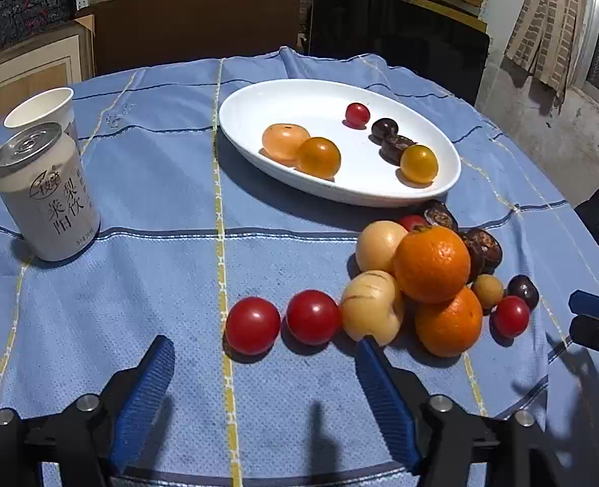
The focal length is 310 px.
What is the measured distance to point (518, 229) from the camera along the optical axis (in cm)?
27.1

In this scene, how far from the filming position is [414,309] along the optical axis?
20.3 centimetres

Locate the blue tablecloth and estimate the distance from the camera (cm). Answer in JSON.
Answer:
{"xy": [116, 283], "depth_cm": 18.2}

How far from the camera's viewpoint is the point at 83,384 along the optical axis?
0.133 metres

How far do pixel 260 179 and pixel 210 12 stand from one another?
112.2 centimetres

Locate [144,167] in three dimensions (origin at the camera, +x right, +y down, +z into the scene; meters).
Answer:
(-0.145, -0.074, 0.265)

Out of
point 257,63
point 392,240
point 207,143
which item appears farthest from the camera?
point 257,63

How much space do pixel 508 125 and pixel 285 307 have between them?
178.1 centimetres

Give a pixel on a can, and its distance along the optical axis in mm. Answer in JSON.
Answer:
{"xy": [47, 192], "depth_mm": 144}

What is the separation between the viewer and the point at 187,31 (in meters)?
0.964

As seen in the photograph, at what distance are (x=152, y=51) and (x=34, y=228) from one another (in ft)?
3.853

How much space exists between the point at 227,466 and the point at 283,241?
15.4 centimetres

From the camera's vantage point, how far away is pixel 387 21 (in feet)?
3.441

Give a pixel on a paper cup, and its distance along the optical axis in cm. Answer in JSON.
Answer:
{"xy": [39, 108], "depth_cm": 18.9}

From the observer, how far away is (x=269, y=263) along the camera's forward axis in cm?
21.2

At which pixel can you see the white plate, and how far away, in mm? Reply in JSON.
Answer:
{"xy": [248, 118], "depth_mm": 319}

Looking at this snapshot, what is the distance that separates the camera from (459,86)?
1353mm

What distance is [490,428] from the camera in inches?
2.54

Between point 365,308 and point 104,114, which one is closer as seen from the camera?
point 365,308

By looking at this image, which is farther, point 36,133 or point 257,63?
point 257,63

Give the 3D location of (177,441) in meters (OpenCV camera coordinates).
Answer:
(-0.060, 0.101, 0.127)
